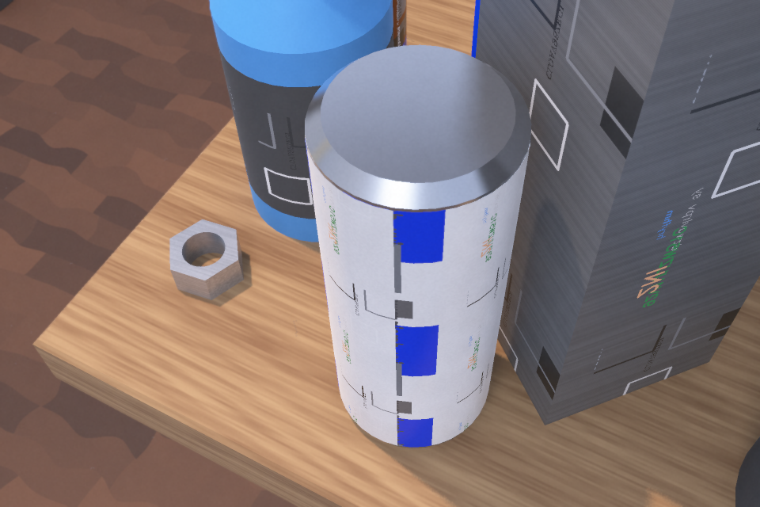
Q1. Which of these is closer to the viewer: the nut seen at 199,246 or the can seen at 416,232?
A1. The can.

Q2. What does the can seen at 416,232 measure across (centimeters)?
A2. About 5.1cm.

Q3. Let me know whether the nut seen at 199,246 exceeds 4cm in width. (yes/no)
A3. No.

